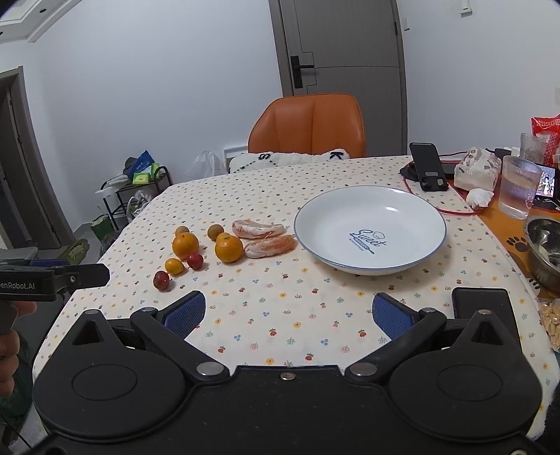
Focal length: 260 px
> Between the white plate at (370,229) and the spot at (167,147), how far is it in millimetres?
1960
> What's the depth to the spot at (430,120) in millimetres?
1336
> From this vantage point, how far off is the spot at (252,94) in millimetres?
1667
> Depth of the spot at (306,272) from the viewer in millimetres?
328
